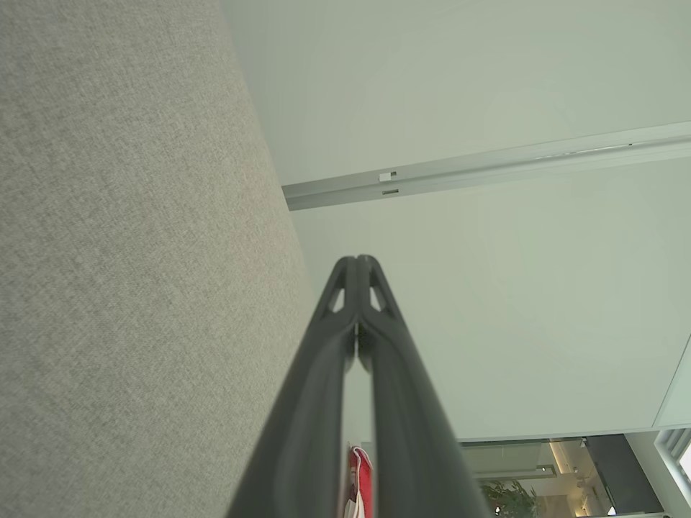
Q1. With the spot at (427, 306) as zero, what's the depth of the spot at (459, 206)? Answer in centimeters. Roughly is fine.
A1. About -17 cm.

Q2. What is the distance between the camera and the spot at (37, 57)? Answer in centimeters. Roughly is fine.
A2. That's 14 cm.

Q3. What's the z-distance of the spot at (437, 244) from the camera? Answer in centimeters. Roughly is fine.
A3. Around 83 cm.

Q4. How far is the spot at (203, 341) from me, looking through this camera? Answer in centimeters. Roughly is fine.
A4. 24 cm, roughly.

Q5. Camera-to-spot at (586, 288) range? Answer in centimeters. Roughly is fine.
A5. Depth: 84 cm.

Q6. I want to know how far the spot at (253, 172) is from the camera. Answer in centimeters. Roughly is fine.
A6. The spot at (253, 172) sits about 35 cm away.

